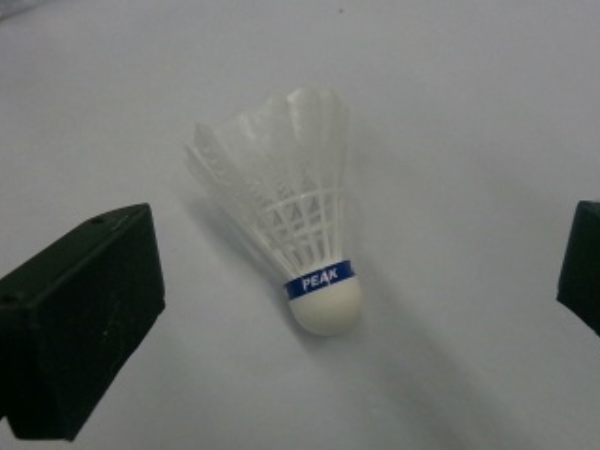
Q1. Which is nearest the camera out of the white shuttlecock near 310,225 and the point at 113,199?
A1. the white shuttlecock near 310,225

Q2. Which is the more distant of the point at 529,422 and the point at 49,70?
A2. the point at 49,70

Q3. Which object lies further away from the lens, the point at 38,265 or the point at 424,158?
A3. the point at 424,158

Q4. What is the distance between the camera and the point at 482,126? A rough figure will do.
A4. 7 inches

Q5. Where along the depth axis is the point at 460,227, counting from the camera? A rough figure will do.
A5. 7 inches

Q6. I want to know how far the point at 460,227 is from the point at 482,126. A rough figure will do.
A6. 2 inches

